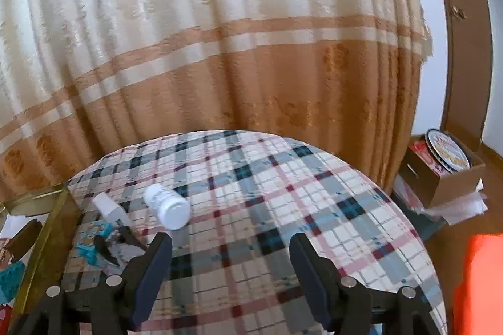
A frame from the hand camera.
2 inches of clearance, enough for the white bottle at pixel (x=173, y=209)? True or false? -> true
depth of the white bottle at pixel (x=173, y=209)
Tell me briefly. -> Maybe 8.2 inches.
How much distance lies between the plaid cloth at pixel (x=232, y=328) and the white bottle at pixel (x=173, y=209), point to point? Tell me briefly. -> They're about 4.8 inches apart.
